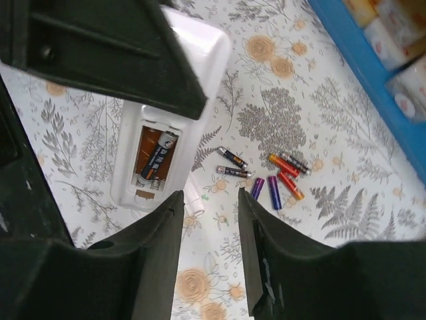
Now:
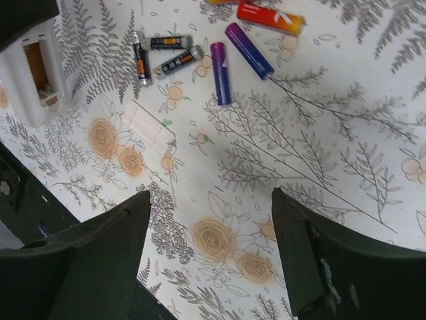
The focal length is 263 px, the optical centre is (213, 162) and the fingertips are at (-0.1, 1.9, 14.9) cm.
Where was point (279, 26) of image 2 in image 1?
[293, 192]
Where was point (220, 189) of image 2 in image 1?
[217, 254]
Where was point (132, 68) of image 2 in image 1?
[200, 153]
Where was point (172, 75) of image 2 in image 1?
[224, 175]
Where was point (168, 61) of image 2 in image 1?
[229, 167]
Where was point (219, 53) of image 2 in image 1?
[260, 184]
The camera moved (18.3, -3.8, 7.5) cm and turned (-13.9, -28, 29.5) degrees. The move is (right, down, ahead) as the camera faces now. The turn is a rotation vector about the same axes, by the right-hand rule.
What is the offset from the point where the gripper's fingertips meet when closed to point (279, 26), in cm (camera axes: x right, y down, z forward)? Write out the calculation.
In image 1: (293, 192)
Lens distortion: small
With the camera's turn undone = (293, 192) rotated by (13.9, 28, -29.5) degrees = (461, 26)
Shift in x = 461 - 279 = 182 px
Pixels from centre = 461 - 213 = 248 px
Depth = (focal length * move right - pixels from centre * move ahead) / shift = (263 * 18.3 - 248 * 7.5) / 182 = (4812.9 - 1860) / 182 = 2952.9 / 182 = 16.2 cm
Right of the camera = (x - centre x) * depth / focal length = (279 - 213) * 16.2 / 263 = 4.1 cm
Down from the camera = (y - centre y) * depth / focal length = (26 - 162) * 16.2 / 263 = -8.4 cm
Offset = (right, down, depth) - fingertips = (4.1, -8.4, 16.2) - (-0.1, 1.9, 14.9) = (4.2, -10.3, 1.3) cm
If I closed now, would that point be between the fingertips? no
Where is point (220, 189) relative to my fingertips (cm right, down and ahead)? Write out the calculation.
In image 1: (217, 254)
Lens distortion: small
With the camera's turn undone = (217, 254) rotated by (13.9, 28, -29.5) degrees = (385, 147)
Shift in x = 385 - 220 = 165 px
Pixels from centre = 385 - 213 = 172 px
Depth = (focal length * move right - pixels from centre * move ahead) / shift = (263 * 18.3 - 172 * 7.5) / 165 = (4812.9 - 1290) / 165 = 3522.9 / 165 = 21.4 cm
Right of the camera = (x - centre x) * depth / focal length = (220 - 213) * 21.4 / 263 = 0.6 cm
Down from the camera = (y - centre y) * depth / focal length = (189 - 162) * 21.4 / 263 = 2.2 cm
Offset = (right, down, depth) - fingertips = (0.6, 2.2, 21.4) - (-0.1, 1.9, 14.9) = (0.7, 0.3, 6.5) cm
If I closed now, would that point be between the fingertips? no
